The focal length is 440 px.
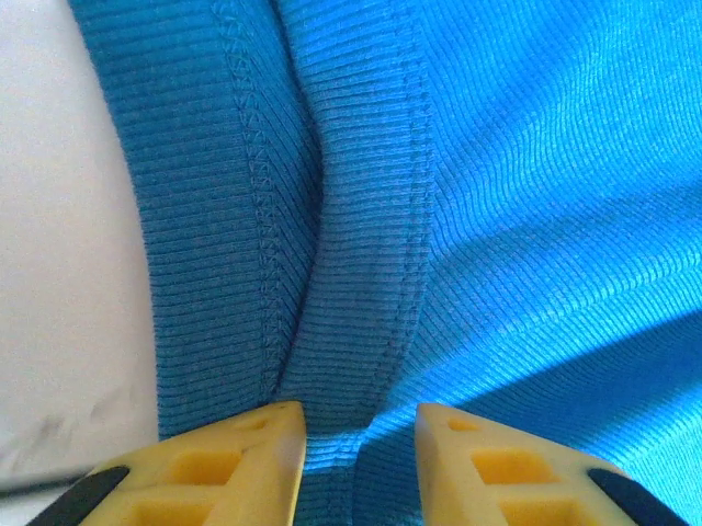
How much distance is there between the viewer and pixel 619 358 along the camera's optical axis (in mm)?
121

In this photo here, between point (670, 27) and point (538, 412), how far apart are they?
10.0 cm

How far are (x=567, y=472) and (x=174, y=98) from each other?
8.2 centimetres

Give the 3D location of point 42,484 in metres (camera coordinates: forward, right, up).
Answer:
(0.077, -0.055, -0.039)

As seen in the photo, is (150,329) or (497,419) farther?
(497,419)

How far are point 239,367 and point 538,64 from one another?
8.7 cm

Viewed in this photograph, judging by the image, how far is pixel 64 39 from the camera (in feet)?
0.201

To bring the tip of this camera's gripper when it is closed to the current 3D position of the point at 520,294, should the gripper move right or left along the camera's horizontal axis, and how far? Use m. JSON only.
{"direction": "right", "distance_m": 0.038}

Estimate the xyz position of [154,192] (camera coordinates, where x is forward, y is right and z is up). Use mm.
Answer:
(70, -32, 12)

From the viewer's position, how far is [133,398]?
7.9cm

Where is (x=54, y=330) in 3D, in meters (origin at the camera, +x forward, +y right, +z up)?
(0.071, -0.049, -0.011)

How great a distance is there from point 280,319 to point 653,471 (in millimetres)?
118

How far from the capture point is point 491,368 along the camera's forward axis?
105mm

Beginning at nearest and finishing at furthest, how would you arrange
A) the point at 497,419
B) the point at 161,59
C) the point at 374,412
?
the point at 161,59
the point at 374,412
the point at 497,419

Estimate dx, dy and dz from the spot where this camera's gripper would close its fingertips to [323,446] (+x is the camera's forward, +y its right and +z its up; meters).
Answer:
(-0.003, -0.007, -0.004)

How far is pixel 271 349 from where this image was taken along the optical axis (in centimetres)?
8.3

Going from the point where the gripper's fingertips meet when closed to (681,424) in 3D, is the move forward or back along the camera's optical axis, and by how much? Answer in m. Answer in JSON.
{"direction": "forward", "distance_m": 0.026}

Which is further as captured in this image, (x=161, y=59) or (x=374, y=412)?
(x=374, y=412)

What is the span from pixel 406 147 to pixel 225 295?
4.3cm

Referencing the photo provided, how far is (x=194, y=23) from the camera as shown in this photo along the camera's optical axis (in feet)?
0.214

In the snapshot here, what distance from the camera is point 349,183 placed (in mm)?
80

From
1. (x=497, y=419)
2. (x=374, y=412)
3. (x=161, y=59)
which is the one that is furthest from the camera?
(x=497, y=419)

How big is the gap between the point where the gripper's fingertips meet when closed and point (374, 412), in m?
0.007

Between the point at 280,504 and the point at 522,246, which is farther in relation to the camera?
the point at 522,246

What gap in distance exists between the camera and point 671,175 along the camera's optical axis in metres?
0.115

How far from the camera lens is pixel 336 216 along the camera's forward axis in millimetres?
82

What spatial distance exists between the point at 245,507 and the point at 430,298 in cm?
5.5
